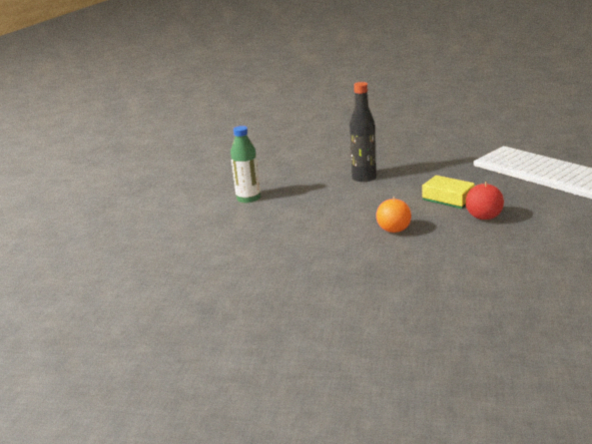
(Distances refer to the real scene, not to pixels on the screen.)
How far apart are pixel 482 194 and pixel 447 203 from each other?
0.384 ft

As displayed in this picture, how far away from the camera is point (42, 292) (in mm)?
1212

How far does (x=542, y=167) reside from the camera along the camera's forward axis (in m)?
1.499

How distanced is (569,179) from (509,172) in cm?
13.8

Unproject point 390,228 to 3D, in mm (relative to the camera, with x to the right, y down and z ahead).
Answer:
(189, 14, 1282)

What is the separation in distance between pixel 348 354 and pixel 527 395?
0.262 m

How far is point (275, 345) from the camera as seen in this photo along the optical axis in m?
1.011

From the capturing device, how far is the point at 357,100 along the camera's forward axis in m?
1.470

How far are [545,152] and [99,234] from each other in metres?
1.099

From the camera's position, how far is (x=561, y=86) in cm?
212.8

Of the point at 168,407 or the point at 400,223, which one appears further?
the point at 400,223

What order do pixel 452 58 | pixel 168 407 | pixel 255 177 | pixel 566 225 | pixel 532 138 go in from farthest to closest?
pixel 452 58 → pixel 532 138 → pixel 255 177 → pixel 566 225 → pixel 168 407

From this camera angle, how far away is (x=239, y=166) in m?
1.450

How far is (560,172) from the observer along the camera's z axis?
147.2 cm

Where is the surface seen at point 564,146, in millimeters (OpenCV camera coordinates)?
(702, -199, 1650)

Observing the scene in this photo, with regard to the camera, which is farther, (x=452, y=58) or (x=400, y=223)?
(x=452, y=58)

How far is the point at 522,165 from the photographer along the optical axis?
1.519m
